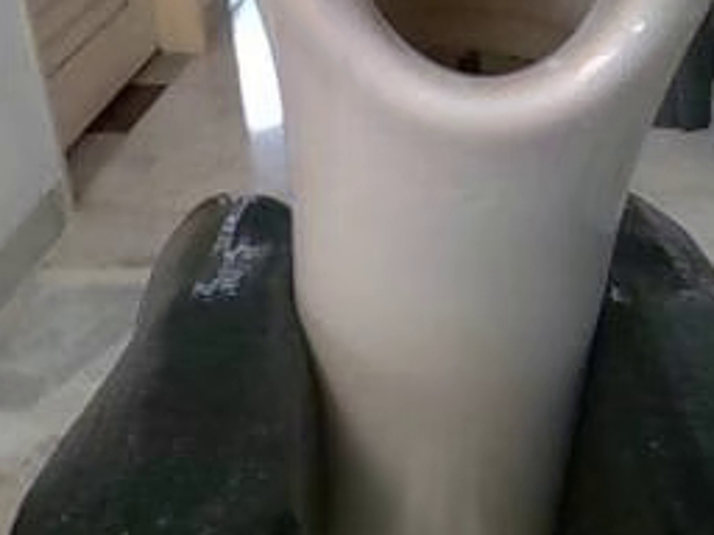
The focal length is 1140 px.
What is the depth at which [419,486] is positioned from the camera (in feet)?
0.255

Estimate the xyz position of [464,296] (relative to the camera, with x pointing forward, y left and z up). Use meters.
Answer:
(0.067, -0.006, -0.002)

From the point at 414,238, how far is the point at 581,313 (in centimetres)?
1.5

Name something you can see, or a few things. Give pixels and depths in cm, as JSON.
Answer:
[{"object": "broom handle", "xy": [472, 221], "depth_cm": 6.5}]

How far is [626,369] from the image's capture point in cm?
7.7

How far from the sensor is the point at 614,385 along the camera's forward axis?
7.7cm

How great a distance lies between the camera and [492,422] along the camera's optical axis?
0.243 feet

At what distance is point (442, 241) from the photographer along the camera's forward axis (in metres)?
0.065

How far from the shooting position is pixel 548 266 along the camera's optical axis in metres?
0.069

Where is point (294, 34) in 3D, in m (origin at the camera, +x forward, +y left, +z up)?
(0.064, 0.004, 0.013)

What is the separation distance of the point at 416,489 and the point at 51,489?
24 millimetres

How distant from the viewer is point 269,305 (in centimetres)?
7.5

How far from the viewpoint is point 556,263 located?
6.9cm
